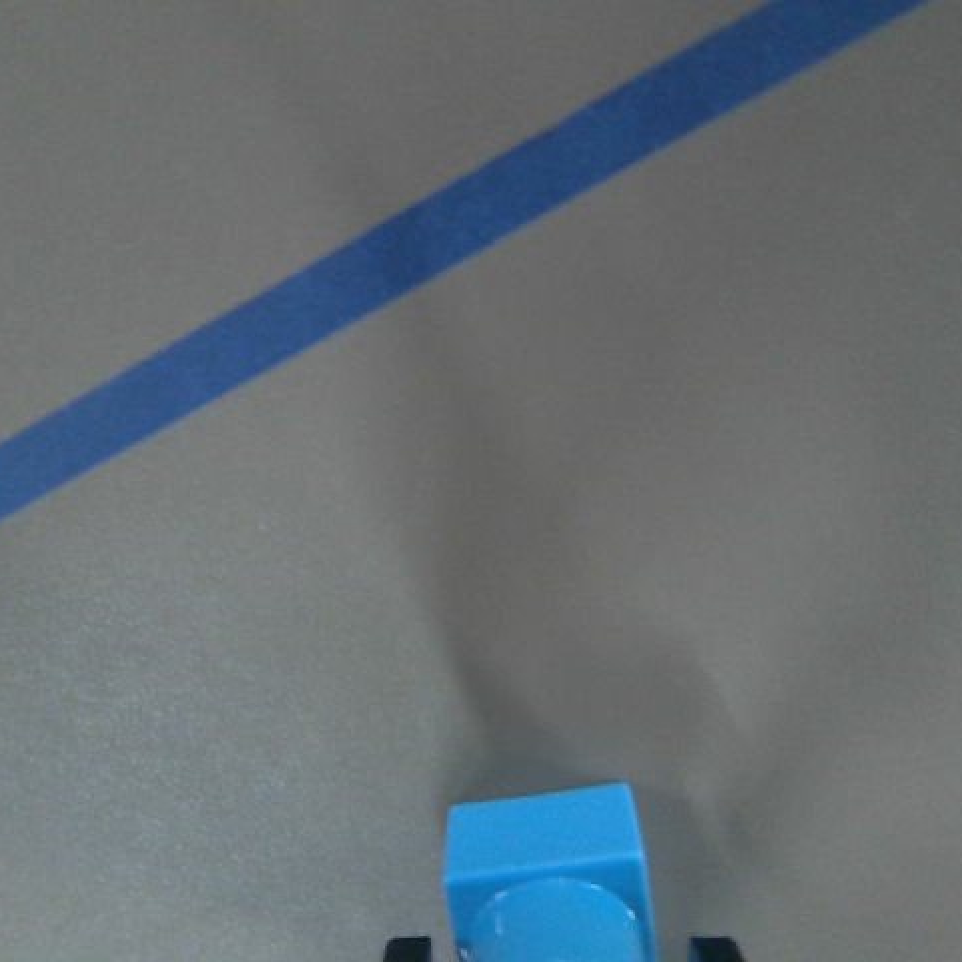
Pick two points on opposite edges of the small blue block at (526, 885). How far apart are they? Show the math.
Real span ≈ 3.2 cm
Endpoints: (447, 896), (646, 870)
Apparent span = sqrt((646 - 447)^2 + (896 - 870)^2) = 201 px
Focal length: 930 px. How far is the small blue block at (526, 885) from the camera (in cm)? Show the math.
Depth = focal length * real span / apparent span = 930 * 3.2 / 201 = 14.8 cm
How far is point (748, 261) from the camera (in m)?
0.146
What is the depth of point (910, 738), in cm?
16.8
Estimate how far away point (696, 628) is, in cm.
16.3
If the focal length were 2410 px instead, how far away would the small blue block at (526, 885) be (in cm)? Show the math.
Depth = focal length * real span / apparent span = 2410 * 3.2 / 201 = 38.4 cm
